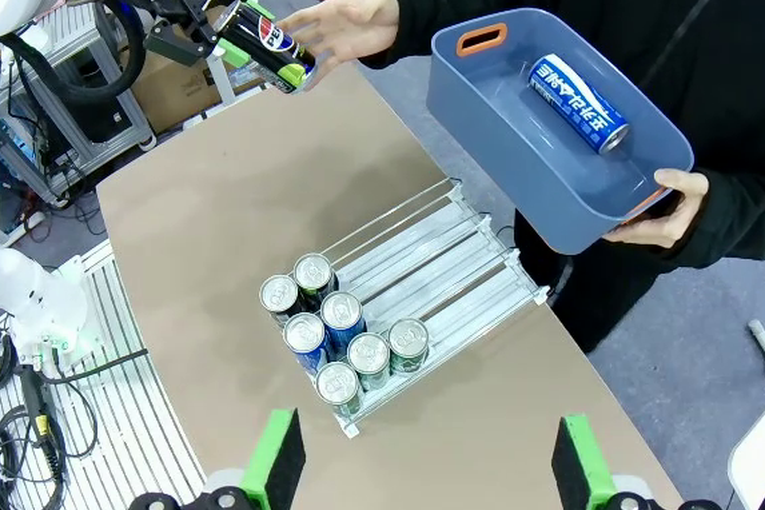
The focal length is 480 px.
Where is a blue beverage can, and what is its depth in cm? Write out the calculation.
Pixel: (303, 330)
Endpoints: (294, 352), (325, 332)
Apparent span = √((325 − 294)² + (352 − 332)²) = 37 px
True span ≈ 4.6 cm
Depth = focal length × true span / apparent span = 480 × 4.6 / 37 = 59.7 cm
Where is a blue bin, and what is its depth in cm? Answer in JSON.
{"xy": [471, 87], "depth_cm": 46.0}
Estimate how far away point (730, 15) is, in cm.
41.0
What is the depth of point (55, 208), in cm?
174.2
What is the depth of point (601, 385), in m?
0.713
